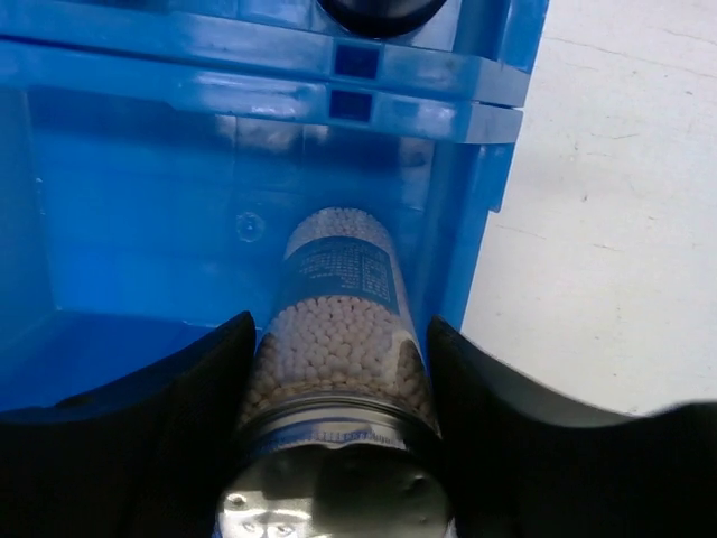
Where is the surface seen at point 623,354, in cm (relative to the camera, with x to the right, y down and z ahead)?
(16.8, 5.0, 27.6)

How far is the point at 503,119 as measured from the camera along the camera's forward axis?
14.5 centimetres

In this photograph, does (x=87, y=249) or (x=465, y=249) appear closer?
(x=465, y=249)

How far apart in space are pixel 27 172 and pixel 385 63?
0.198 m

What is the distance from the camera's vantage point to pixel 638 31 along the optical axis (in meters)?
0.207

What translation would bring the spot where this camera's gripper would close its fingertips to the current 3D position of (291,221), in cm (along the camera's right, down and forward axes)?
(-3.0, -4.6, 8.6)

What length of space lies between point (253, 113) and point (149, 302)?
0.176m

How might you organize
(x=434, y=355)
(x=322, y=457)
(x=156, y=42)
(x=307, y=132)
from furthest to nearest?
1. (x=307, y=132)
2. (x=434, y=355)
3. (x=156, y=42)
4. (x=322, y=457)

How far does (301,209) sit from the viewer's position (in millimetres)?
233

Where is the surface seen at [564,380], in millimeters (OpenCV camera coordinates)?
(133, 68, 283)

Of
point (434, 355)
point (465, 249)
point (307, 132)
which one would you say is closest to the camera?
point (434, 355)

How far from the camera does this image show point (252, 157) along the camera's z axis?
222 millimetres

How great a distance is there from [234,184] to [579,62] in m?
0.182

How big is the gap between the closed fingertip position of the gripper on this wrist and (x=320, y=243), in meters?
0.034

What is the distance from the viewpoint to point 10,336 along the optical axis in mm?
215

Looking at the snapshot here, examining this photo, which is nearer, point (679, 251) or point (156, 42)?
point (156, 42)

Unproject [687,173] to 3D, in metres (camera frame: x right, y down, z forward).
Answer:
(0.176, -0.055, 0.233)

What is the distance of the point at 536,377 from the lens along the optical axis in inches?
11.08

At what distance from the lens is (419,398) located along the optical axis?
103 mm

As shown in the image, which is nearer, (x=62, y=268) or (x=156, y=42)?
(x=156, y=42)

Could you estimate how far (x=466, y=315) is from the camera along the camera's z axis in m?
0.263

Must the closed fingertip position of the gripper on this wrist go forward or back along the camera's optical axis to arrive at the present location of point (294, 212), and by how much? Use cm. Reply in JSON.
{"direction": "forward", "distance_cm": 8.4}

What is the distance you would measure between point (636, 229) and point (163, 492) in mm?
261

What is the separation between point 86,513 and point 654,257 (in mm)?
286

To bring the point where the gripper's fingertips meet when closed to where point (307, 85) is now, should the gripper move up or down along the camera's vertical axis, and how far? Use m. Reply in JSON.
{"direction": "up", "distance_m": 0.065}

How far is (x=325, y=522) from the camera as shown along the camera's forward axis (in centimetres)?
8.8

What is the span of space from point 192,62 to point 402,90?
5.3 cm
